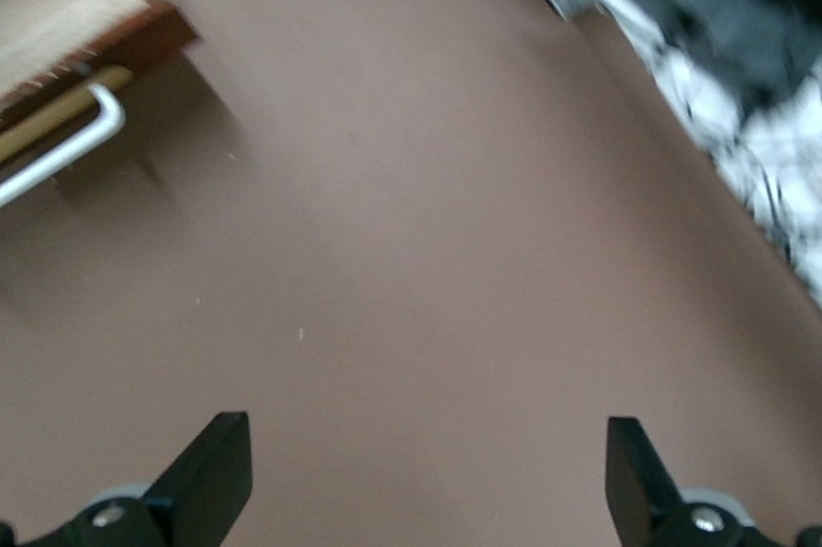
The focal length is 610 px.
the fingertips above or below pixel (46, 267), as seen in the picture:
Below.
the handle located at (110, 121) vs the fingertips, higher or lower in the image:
Higher.
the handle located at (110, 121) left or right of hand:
Left.
